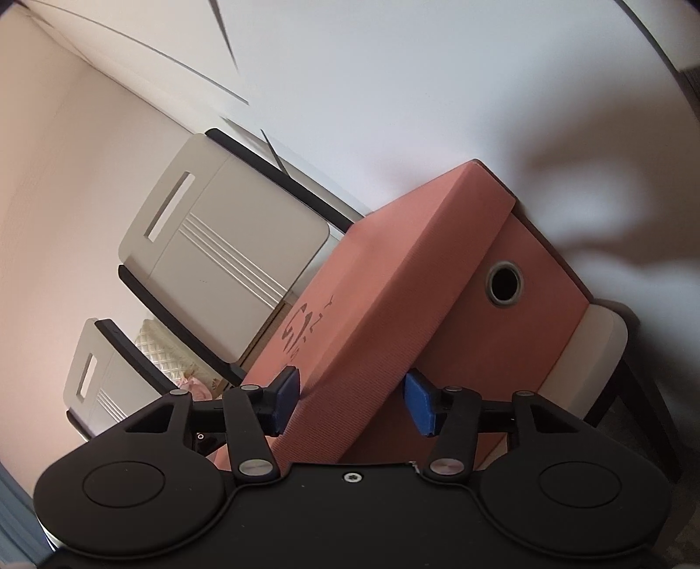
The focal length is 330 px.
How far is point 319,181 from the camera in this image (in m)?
0.479

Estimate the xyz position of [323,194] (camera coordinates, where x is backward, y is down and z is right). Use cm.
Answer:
(-49.8, -15.7, -4.9)

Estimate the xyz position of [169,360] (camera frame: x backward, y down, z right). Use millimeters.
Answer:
(-1236, 290, -806)

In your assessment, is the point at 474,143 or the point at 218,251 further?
the point at 218,251

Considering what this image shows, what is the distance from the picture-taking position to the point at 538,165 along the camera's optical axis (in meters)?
0.119

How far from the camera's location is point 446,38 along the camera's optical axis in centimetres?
8.9

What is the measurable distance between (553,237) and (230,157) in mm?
519

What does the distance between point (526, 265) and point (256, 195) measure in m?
0.451

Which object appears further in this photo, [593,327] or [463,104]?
[593,327]

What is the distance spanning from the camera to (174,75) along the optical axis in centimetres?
41.1

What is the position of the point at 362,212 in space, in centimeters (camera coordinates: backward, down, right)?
(-46.8, -11.9, 1.1)

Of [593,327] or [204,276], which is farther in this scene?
[204,276]

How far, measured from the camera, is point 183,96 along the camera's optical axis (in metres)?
0.545

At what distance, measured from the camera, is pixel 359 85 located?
15.9cm

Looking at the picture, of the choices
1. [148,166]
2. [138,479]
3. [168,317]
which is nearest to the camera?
[138,479]

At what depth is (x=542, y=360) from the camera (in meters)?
0.168

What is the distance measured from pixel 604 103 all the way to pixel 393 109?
0.396 ft

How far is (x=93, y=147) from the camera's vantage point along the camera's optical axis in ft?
3.968

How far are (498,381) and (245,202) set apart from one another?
473 millimetres

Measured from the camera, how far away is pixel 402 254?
137mm

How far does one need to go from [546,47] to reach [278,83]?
0.220m

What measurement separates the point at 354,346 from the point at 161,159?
1.649 meters

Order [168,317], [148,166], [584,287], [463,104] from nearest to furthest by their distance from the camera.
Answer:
1. [463,104]
2. [584,287]
3. [168,317]
4. [148,166]
